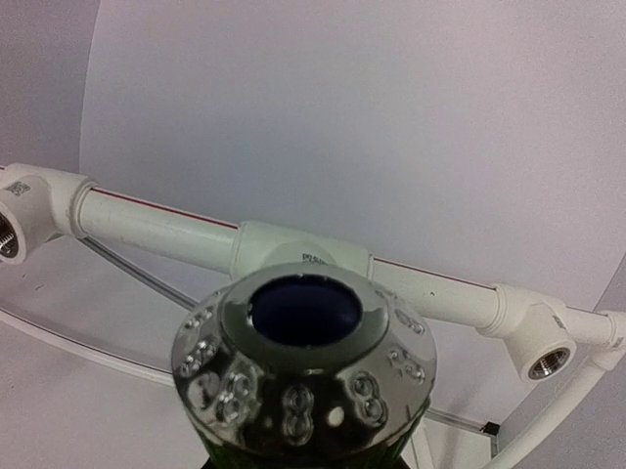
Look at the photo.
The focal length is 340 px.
Check whether the distance from the camera to point (538, 437) exceeds 500 millimetres.
no
If you stretched a string from point (427, 24) straight to point (205, 107), how long would it be in mm?
393 millimetres
camera to point (527, 57) distance pls
Report lengths in mm.
351 millimetres
What depth does the camera see point (205, 107) at in mm?
555 millimetres
how far away is point (427, 24) from the camera in this shot
Report lengths in mm.
389 millimetres
depth of point (97, 381)
Report lengths in mm.
433 millimetres
What's the camera's distance to point (400, 181) in mm?
480 millimetres
how far is point (321, 206) from point (400, 181) in real life
Report lengths in mm.
133 millimetres
